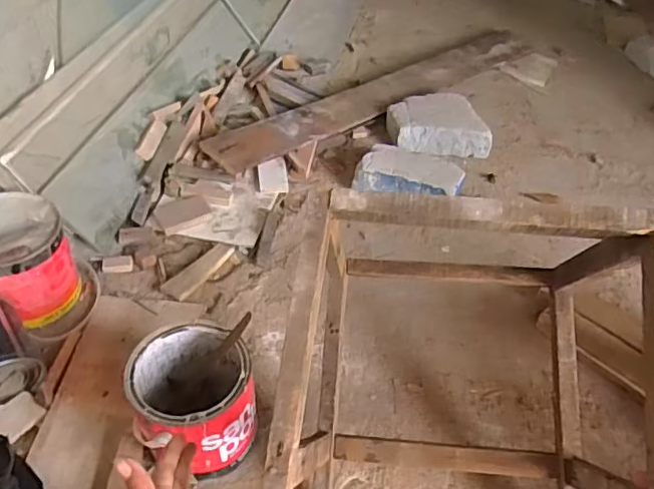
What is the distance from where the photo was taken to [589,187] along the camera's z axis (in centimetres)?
125.9

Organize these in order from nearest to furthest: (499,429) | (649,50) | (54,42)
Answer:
(499,429), (54,42), (649,50)

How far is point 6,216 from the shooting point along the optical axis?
0.866 meters

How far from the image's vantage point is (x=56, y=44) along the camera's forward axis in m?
1.082

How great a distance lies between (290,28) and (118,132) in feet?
2.428

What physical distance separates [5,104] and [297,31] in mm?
897

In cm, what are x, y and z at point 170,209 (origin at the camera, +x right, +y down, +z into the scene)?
(-30.3, -6.7, 111.2)

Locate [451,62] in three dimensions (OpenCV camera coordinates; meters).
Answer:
(0.340, -0.495, 1.565)

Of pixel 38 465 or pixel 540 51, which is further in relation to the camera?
pixel 540 51

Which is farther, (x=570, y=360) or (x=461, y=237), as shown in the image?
(x=461, y=237)

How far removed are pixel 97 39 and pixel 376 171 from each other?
625mm

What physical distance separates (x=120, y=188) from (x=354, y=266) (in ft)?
1.781

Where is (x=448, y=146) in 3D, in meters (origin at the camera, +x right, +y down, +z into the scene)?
(0.271, -0.218, 1.282)

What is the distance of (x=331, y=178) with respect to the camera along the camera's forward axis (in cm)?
124.0

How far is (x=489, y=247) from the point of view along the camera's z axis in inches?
42.61

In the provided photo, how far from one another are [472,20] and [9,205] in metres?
1.432

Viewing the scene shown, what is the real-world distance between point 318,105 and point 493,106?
44.3 cm

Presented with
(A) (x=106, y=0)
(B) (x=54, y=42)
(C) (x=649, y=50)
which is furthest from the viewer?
(C) (x=649, y=50)

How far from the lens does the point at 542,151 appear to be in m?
1.328

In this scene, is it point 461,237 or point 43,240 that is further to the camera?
point 461,237

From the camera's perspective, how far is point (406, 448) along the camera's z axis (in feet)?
2.403

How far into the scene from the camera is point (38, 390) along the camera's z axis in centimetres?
81.8

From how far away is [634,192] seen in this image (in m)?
1.246
